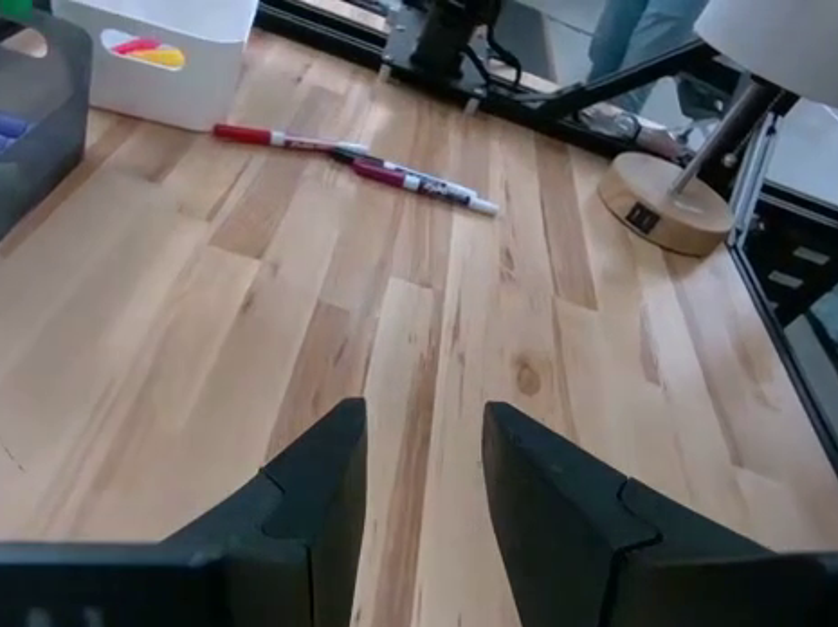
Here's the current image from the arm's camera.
How big is the sideways gap from the hand to the red marker at (388, 177), and which way (metres)?
left by 0.006
What's the approach distance from the fingertips to the red marker at (388, 177) (metres)? Digits only.
0.433
